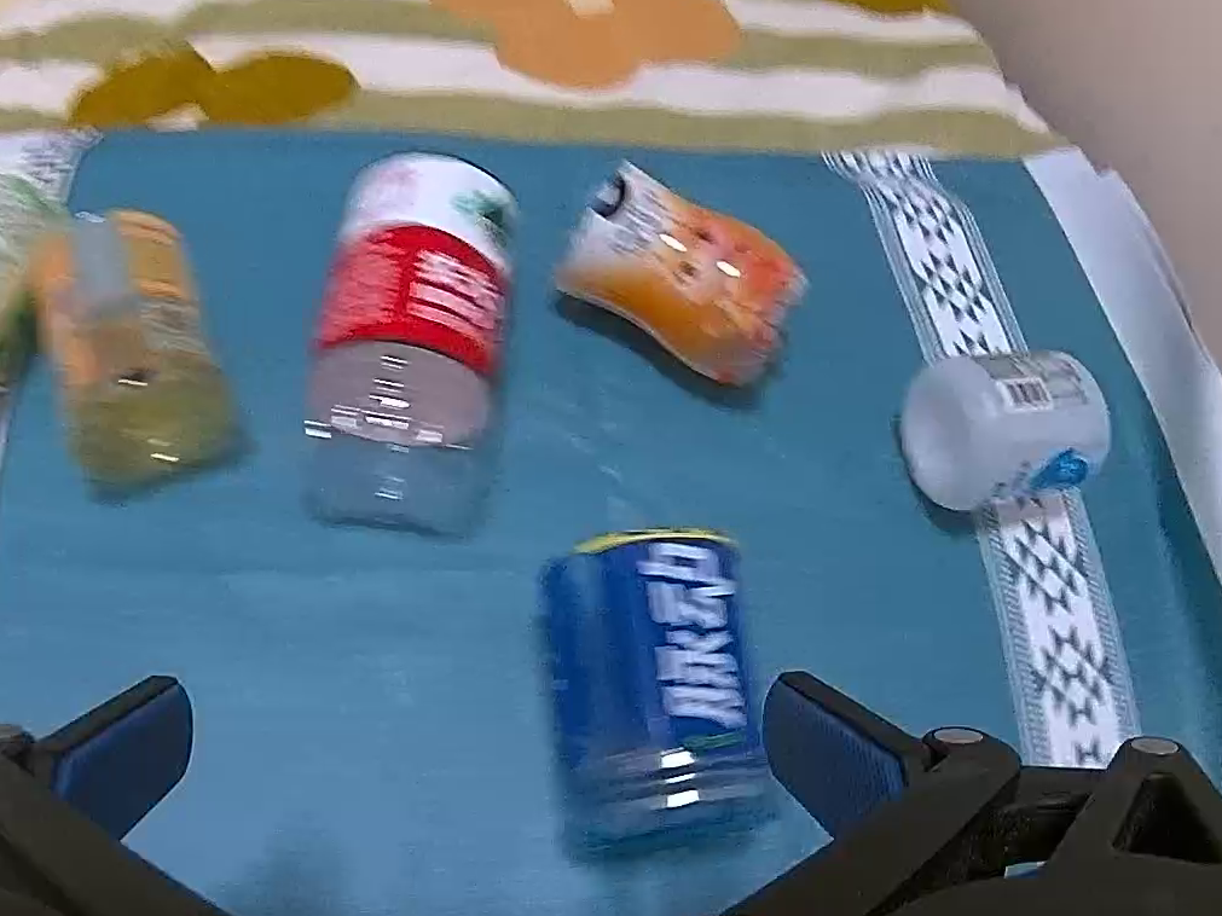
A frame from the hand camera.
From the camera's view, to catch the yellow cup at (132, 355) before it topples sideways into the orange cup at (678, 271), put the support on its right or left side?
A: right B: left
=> A
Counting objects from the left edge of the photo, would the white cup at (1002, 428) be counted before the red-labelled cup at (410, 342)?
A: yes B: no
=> B
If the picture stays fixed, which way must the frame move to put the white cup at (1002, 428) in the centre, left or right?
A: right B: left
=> A
